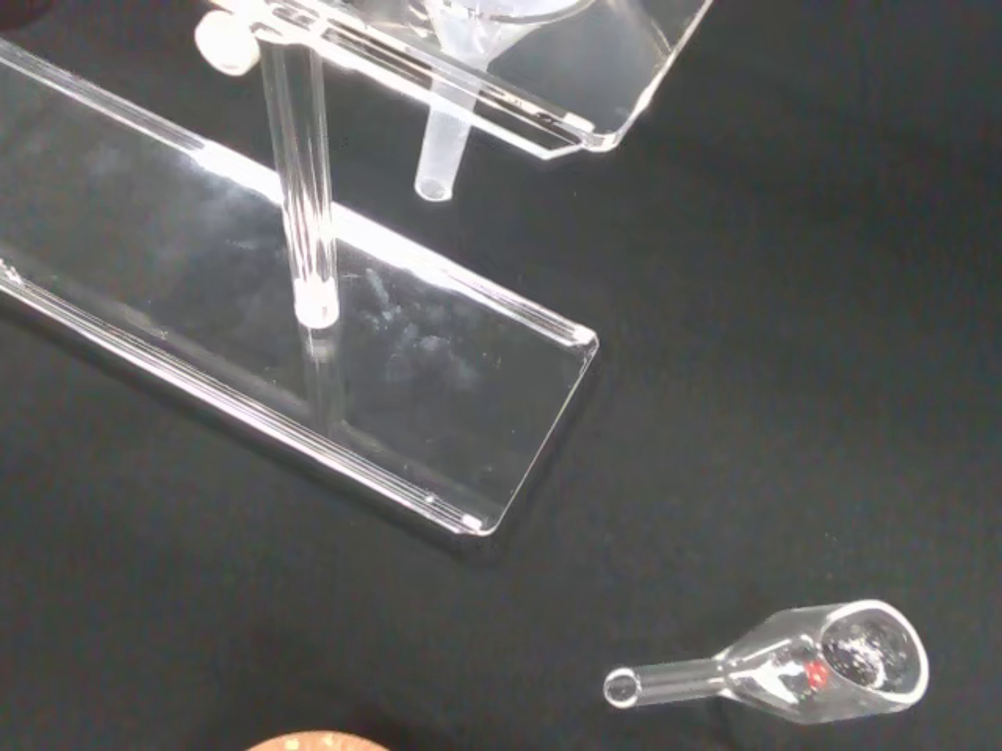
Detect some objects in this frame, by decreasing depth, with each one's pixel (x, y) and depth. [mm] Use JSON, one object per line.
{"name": "clear acrylic stand", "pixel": [349, 344], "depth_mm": 362}
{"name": "translucent plastic funnel", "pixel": [822, 664], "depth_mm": 303}

